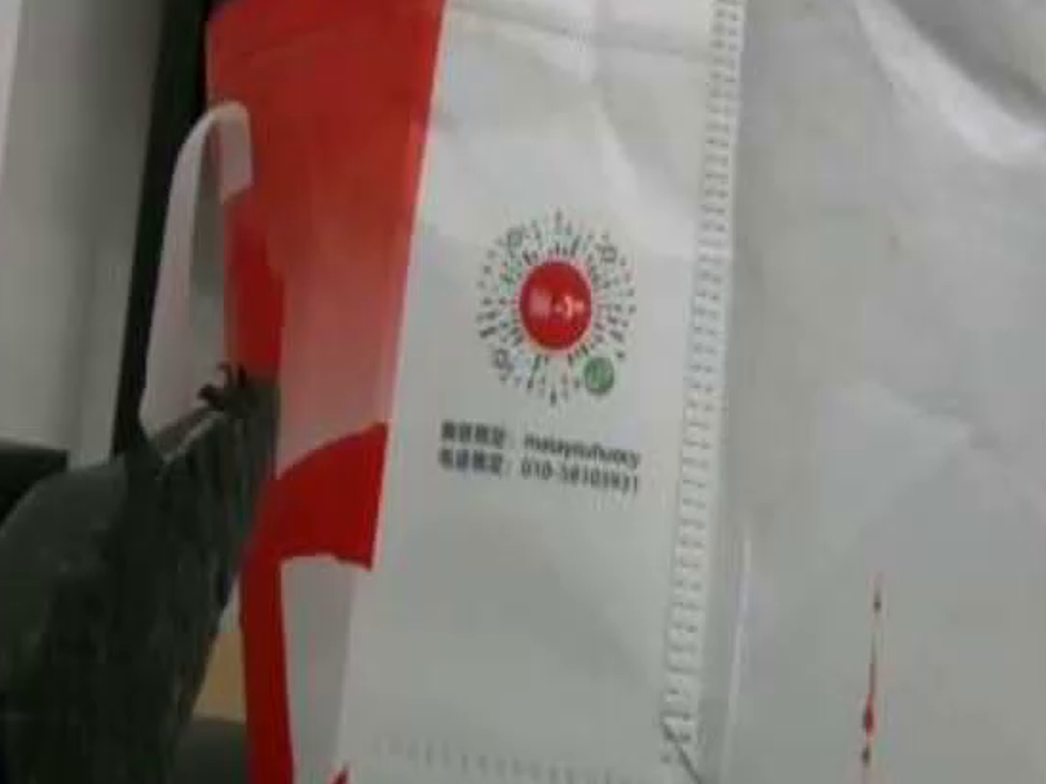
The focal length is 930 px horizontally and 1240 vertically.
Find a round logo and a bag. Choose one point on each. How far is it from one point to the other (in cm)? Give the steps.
Round logo: at (555, 303), depth ≈ 27.6 cm
Bag: at (670, 480), depth ≈ 26.7 cm
Offset across the image ≈ 5.1 cm
Depth offset = 27.6 - 26.7 = 0.9 cm
Total distance = sqrt(offset across the image^2 + depth offset^2) = sqrt(5.1^2 + 0.9^2) = 5.2 cm
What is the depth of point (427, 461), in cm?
26.7
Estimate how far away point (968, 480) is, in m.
0.266
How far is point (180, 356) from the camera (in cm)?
33.6
